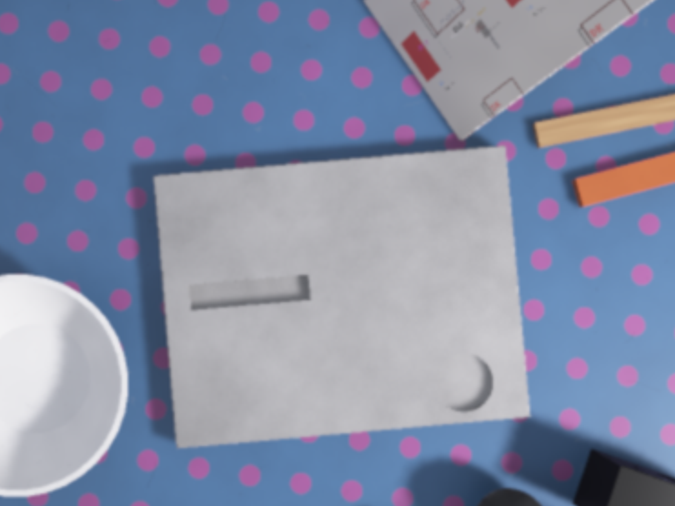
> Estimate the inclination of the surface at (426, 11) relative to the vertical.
36 degrees
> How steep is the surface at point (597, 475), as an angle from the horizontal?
90 degrees
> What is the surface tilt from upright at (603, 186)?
90 degrees
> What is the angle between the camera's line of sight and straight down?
4 degrees
